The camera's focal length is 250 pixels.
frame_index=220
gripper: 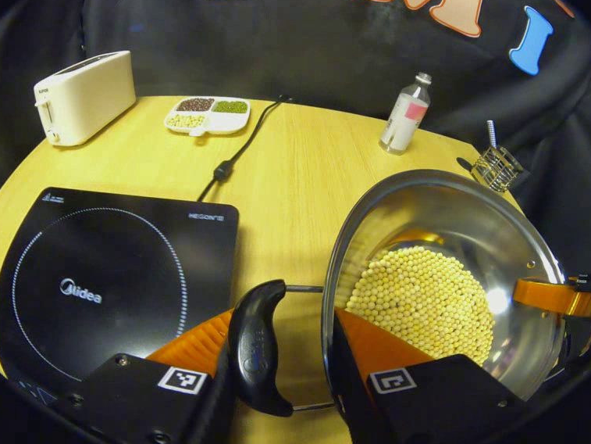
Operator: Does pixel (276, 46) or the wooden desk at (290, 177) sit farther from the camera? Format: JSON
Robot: {"estimate": "pixel (276, 46)"}
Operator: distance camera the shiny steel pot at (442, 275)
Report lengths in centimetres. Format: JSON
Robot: {"estimate_cm": 19.2}
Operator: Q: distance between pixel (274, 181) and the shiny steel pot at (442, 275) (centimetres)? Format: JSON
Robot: {"estimate_cm": 23.3}
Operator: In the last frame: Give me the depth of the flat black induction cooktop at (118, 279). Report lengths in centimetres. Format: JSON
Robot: {"estimate_cm": 14.6}
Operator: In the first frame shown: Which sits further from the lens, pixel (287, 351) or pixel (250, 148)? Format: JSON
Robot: {"estimate": "pixel (250, 148)"}
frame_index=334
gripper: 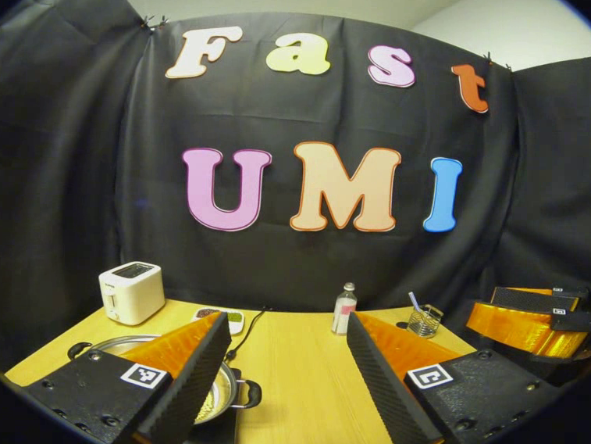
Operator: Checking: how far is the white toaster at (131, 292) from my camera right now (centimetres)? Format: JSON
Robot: {"estimate_cm": 53.9}
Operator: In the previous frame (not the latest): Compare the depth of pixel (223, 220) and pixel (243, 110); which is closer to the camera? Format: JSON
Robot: {"estimate": "pixel (223, 220)"}
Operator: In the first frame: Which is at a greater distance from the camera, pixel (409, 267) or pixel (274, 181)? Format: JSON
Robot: {"estimate": "pixel (274, 181)"}
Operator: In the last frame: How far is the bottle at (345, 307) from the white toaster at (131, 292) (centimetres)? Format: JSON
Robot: {"estimate_cm": 58.0}
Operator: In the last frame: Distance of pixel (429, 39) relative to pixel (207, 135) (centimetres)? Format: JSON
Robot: {"estimate_cm": 107.1}
